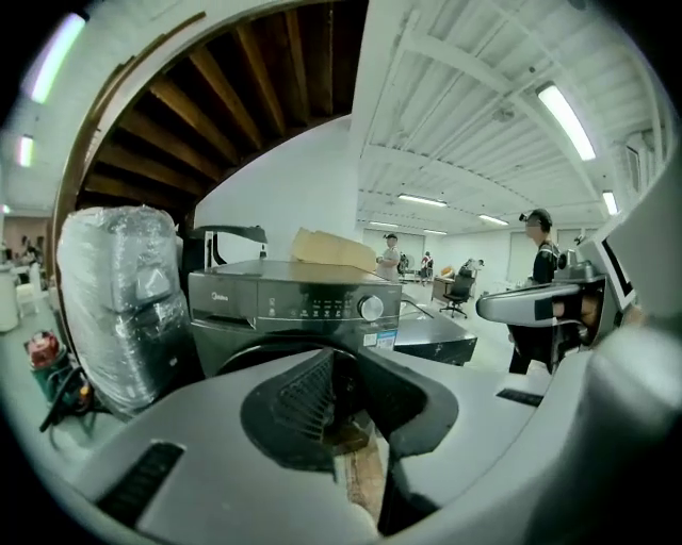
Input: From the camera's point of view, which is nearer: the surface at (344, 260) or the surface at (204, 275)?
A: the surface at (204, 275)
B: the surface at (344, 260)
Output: A: the surface at (204, 275)
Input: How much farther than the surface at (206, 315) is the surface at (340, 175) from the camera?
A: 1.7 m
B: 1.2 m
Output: B: 1.2 m
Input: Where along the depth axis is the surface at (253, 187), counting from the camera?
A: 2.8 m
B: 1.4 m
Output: B: 1.4 m
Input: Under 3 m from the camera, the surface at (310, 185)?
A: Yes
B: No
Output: A: Yes
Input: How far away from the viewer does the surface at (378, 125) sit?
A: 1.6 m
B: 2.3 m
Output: A: 1.6 m
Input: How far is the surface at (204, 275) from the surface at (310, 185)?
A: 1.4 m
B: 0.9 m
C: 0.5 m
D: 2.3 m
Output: A: 1.4 m
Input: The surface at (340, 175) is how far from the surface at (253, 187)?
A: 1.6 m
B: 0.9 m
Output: B: 0.9 m
